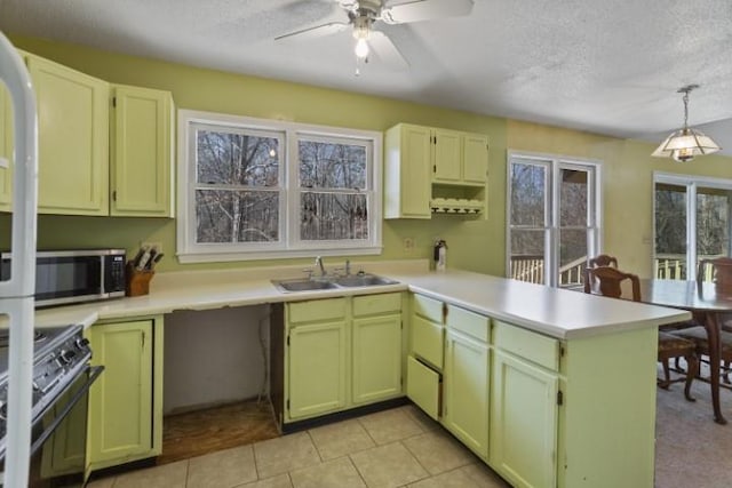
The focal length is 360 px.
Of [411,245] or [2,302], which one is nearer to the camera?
[2,302]

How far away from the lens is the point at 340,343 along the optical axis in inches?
92.2

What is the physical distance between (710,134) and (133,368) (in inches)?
257

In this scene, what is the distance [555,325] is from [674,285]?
8.37 ft

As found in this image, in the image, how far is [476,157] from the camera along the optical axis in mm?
3156

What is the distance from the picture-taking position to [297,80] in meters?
2.76

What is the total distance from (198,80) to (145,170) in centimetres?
82

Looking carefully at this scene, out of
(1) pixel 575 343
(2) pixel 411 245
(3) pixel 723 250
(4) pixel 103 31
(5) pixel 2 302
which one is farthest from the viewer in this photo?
(3) pixel 723 250

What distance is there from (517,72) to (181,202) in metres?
2.56

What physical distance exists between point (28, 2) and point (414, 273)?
9.37 ft

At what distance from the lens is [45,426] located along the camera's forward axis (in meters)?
1.15

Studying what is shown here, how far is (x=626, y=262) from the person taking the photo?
172 inches

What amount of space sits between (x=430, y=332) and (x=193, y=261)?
1.69 m

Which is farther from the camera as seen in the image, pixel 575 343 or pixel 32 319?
pixel 575 343

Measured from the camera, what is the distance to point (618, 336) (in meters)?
1.54

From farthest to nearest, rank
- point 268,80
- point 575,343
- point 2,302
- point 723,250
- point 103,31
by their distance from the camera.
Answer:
point 723,250 → point 268,80 → point 103,31 → point 575,343 → point 2,302

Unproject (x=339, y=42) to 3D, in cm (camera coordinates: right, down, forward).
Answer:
(-16, -123, 223)

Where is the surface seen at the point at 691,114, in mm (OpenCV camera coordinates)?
(3157, -1254, 3525)

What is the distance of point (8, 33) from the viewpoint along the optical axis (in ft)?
6.79

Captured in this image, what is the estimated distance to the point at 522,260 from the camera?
3939mm

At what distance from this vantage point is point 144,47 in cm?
226

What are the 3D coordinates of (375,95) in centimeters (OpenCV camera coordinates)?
(8, -126, 307)

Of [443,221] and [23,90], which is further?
[443,221]
